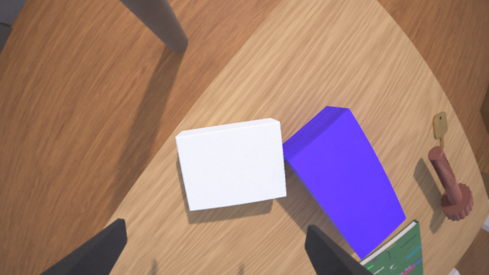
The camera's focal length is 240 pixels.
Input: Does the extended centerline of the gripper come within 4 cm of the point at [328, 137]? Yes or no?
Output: No
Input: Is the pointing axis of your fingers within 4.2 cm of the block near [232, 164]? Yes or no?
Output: Yes
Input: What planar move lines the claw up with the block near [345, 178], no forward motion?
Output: Right by 9.9 cm; up by 0.3 cm
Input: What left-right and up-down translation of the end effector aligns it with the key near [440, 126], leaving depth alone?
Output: Right by 26.1 cm; up by 4.2 cm
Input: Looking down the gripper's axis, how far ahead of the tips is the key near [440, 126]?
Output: 11.0 cm
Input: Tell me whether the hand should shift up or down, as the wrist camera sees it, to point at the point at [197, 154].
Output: Up
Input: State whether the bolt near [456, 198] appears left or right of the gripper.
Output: Right
